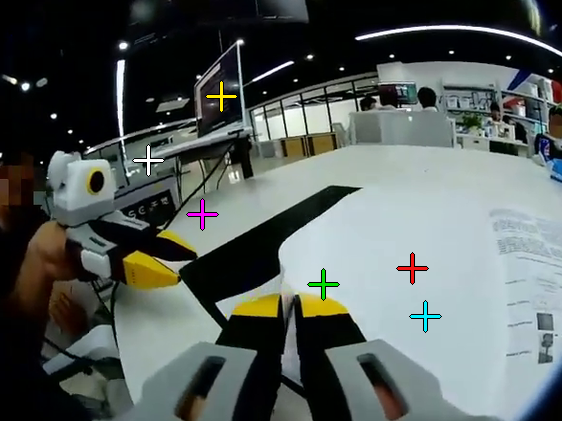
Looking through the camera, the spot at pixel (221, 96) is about 479 mm away.
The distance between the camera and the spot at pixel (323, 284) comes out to 148 mm.
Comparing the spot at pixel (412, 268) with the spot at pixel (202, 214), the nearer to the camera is the spot at pixel (412, 268).
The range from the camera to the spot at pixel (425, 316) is 91 mm.
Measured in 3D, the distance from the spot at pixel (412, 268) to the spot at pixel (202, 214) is 371 mm.
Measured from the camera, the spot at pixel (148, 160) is 323 mm away.
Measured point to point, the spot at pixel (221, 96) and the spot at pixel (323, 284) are 540 mm apart.
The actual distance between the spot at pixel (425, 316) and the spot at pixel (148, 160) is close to 453 mm.
